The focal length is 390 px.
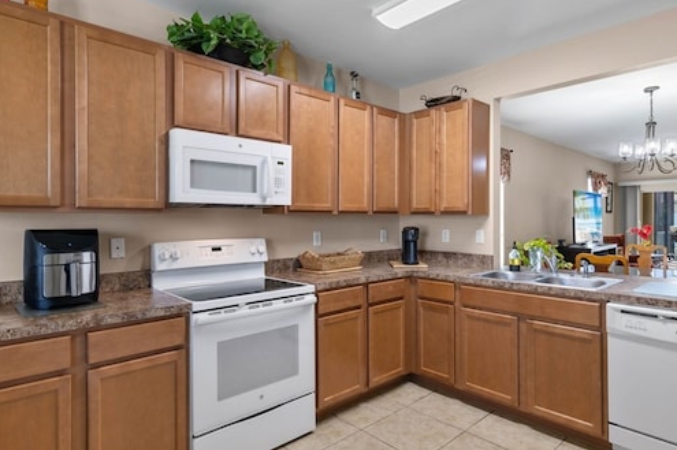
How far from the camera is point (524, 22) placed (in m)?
2.54

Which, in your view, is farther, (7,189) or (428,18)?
(428,18)

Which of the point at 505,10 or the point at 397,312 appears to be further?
the point at 397,312

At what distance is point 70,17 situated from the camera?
2044mm

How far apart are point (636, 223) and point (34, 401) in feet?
38.1

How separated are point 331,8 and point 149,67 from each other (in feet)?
3.70

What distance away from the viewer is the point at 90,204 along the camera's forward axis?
190 cm

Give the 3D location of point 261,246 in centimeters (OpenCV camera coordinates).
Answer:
(-54, 15, 276)

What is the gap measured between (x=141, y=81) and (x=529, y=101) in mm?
4013

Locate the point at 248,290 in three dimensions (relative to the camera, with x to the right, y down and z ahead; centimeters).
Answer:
(-52, 38, 227)

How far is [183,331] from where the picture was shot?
6.28 feet

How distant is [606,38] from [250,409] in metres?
3.24

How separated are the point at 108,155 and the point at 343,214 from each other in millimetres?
1835

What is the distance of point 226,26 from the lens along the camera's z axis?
2297 mm

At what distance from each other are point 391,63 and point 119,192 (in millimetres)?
2306

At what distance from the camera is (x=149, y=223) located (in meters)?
2.36

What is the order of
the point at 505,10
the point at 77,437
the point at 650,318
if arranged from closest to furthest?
the point at 77,437 → the point at 650,318 → the point at 505,10

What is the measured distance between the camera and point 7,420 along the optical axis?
4.84 feet

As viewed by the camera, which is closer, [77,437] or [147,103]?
[77,437]

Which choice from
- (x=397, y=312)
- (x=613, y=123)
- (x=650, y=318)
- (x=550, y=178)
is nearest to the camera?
(x=650, y=318)

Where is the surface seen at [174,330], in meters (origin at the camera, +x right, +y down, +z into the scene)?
(-0.79, 0.51, 1.89)

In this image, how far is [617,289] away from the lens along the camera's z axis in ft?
7.47

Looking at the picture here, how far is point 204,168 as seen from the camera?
221 cm
